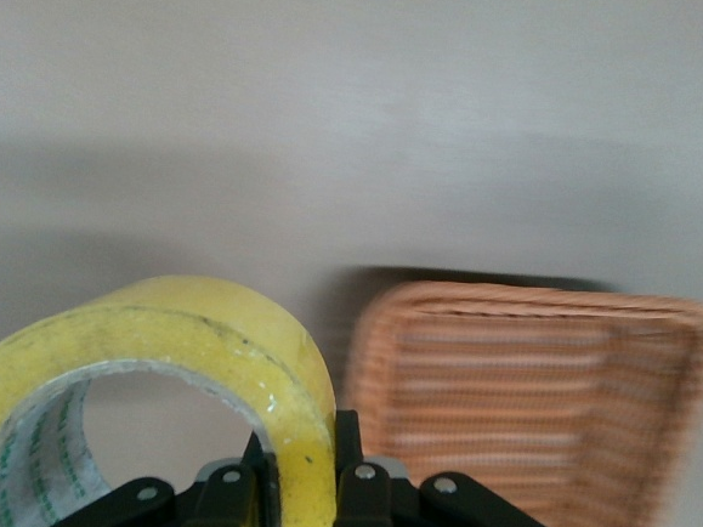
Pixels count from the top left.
Input: Determine the distance from the tape located at (179, 373) to the point at (523, 58). I need it in centimeters.
Output: Taking depth into account, the tape located at (179, 373) and the point at (523, 58) are 28.7 centimeters apart.
Input: I'd like to know the distance between the point at (533, 338) and the point at (153, 437). I need it in centimeters.
Output: A string stretched from the point at (533, 338) to the point at (153, 437) would measure 27.5 centimeters.
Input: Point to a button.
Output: I can't tell, because I don't see any button.
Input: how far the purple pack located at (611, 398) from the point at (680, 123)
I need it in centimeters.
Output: I don't see a purple pack.
